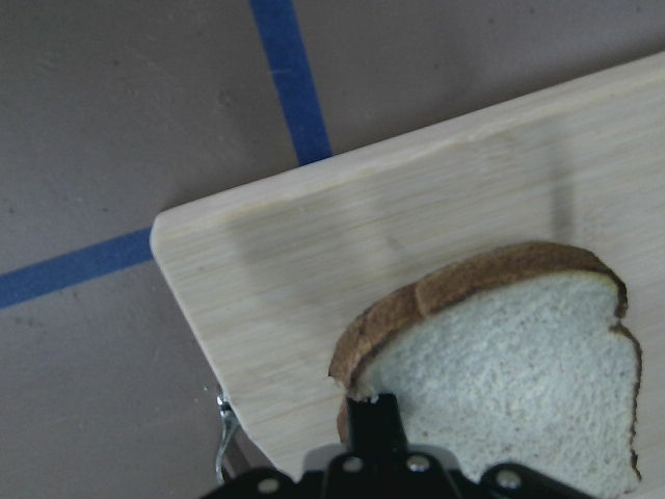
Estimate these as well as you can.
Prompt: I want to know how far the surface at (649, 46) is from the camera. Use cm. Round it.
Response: 14

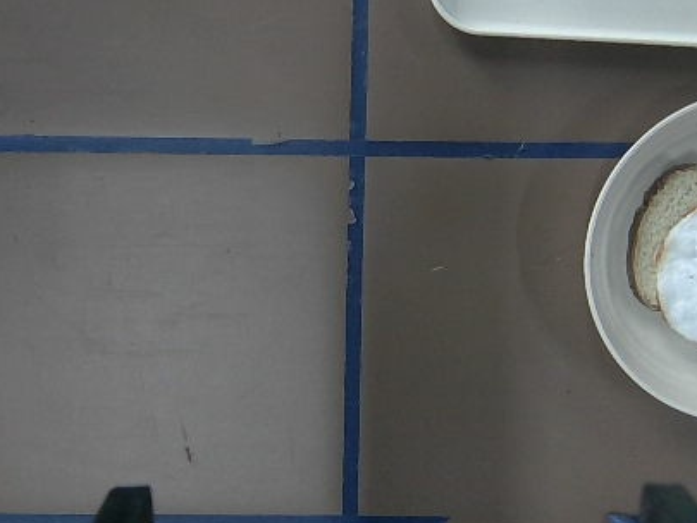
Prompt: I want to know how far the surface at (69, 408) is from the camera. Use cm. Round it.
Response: 51

